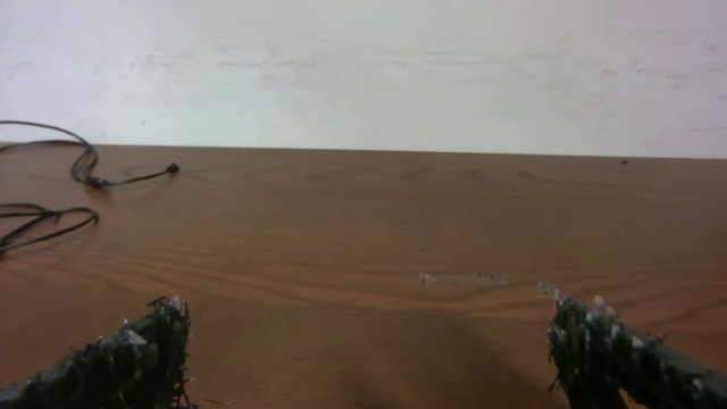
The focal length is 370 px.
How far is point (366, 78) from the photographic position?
56.3cm

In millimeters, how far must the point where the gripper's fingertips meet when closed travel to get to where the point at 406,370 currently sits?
199

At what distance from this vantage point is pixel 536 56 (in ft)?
1.707

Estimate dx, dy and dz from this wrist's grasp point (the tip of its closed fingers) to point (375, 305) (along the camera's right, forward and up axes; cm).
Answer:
(1.4, 23.2, -5.6)

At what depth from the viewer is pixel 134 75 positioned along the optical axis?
0.605m

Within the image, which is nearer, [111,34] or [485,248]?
[485,248]

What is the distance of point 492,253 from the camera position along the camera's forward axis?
0.383m

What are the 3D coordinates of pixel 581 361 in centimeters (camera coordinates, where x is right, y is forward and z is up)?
(5.0, 8.2, -3.6)

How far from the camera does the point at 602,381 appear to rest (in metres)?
0.080

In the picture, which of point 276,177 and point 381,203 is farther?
point 276,177

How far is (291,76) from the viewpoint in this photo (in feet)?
1.888

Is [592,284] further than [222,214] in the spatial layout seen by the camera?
No

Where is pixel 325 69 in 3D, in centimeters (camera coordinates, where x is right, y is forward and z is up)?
(-5.3, 56.4, 20.4)

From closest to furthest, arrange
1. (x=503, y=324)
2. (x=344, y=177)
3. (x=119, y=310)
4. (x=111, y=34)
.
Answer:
1. (x=503, y=324)
2. (x=119, y=310)
3. (x=344, y=177)
4. (x=111, y=34)

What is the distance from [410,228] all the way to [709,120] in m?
0.490

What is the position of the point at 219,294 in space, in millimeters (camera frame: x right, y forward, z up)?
(-130, 340, -85)

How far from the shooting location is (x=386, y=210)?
18.06 inches

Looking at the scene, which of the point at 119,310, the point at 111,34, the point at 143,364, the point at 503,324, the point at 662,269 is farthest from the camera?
the point at 111,34

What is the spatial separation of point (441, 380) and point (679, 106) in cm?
55.5

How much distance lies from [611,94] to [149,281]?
64.4 centimetres

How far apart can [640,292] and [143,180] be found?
62.7cm

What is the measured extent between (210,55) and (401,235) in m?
0.420

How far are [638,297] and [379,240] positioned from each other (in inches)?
9.64

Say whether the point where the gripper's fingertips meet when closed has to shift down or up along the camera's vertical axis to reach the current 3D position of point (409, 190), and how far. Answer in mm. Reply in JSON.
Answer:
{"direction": "up", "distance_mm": 52}

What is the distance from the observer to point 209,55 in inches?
22.63

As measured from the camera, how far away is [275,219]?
449mm

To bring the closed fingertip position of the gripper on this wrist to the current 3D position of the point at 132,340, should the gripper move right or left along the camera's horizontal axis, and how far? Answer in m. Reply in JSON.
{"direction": "left", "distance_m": 0.046}
